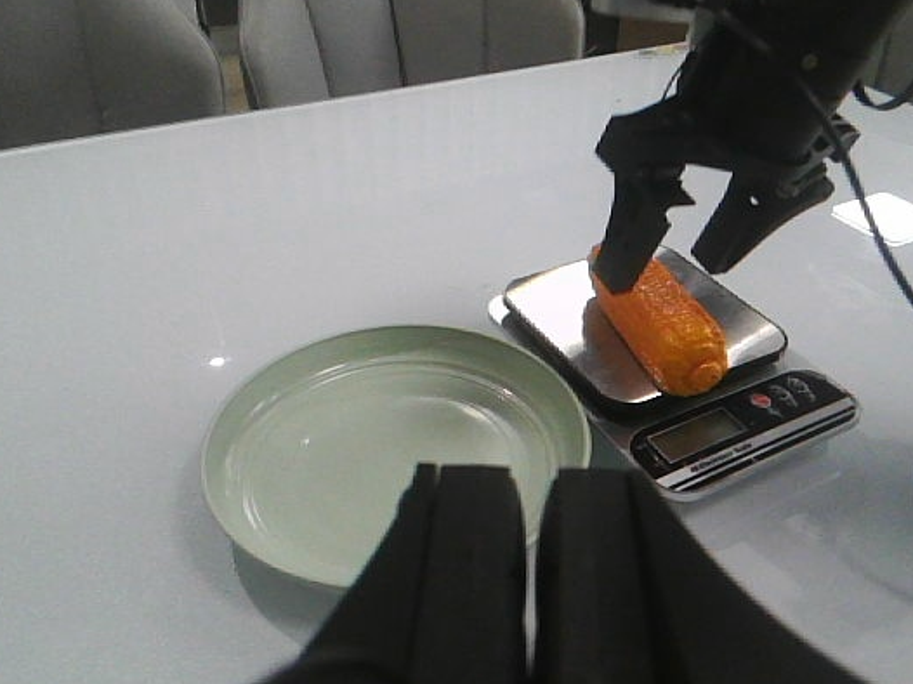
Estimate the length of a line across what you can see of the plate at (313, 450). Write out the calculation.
Real size ≈ 19.5 cm
Edge pixels: (205, 493), (578, 405)
Apparent size = √((578 - 205)² + (493 - 405)²) = 383 px
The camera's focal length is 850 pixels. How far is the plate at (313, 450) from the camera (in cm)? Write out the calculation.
Distance = focal length · real size / apparent size = 850 · 19.5 / 383 = 43.3 cm
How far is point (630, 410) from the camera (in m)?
0.462
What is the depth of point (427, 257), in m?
0.648
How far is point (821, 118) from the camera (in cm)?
35.6
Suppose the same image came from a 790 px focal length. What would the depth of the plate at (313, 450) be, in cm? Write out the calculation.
Distance = focal length · real size / apparent size = 790 · 19.5 / 383 = 40.2 cm
